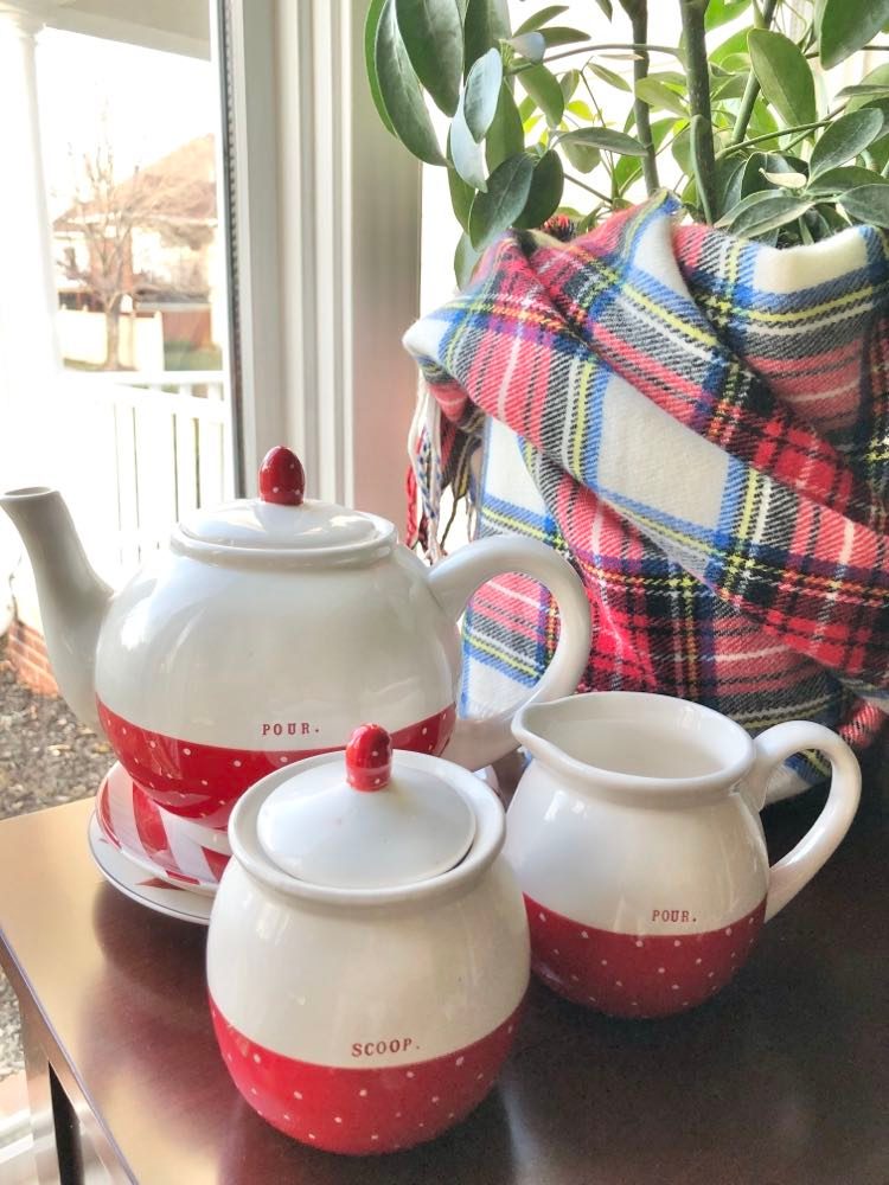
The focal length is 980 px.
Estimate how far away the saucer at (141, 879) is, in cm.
49.2
